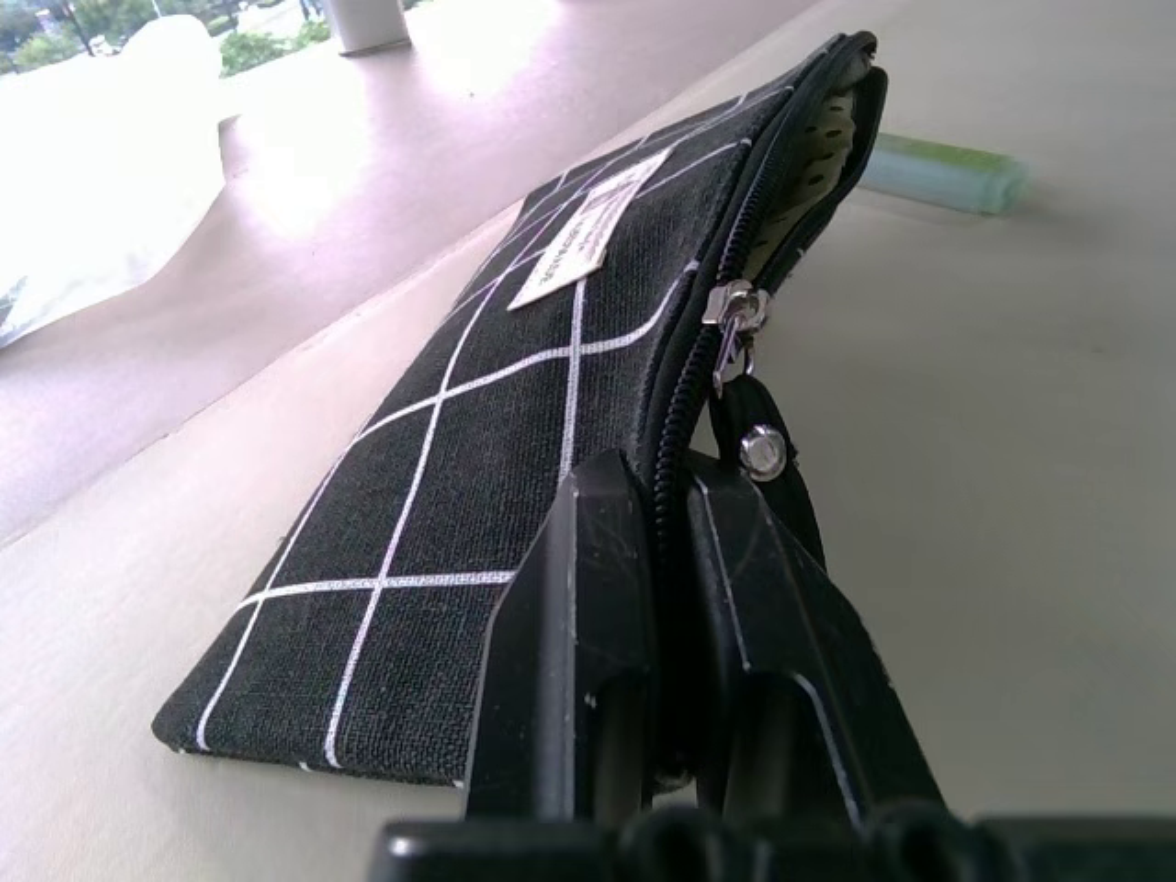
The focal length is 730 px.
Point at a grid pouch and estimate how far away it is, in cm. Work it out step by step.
Pixel: (585, 340)
Endpoints: (315, 767), (847, 37)
Apparent span = √((847 − 315)² + (767 − 37)²) = 903 px
Physical span ≈ 16.1 cm
Distance from the camera = focal length × physical span ÷ apparent span = 730 × 16.1 ÷ 903 = 13.0 cm
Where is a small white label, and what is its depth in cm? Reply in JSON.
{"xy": [574, 256], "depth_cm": 15.1}
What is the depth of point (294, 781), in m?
0.121
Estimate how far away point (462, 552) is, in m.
0.120
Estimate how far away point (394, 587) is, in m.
0.125
